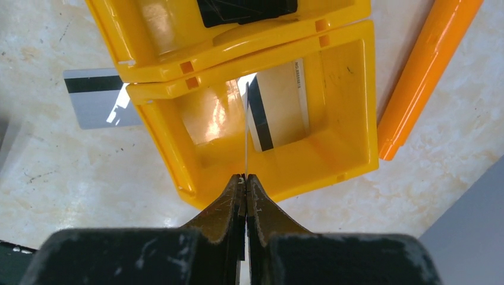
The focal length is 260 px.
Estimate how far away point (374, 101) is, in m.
0.189
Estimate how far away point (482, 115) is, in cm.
30.9
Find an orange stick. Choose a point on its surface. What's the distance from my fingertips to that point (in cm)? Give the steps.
Where the fingertips would meet: at (245, 179), depth ≈ 14.9 cm
Orange stick: at (452, 14), depth ≈ 21.7 cm
Forward = object depth - fingertip depth = 21.7 - 14.9 = 6.8 cm
Right of the fingertips ≈ 17.5 cm
Down from the fingertips ≈ -13.1 cm
Distance = √(forward² + right² + down²) = √(6.8² + 17.5² + (-13.1)²) = 22.9 cm
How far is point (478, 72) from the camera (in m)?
0.283
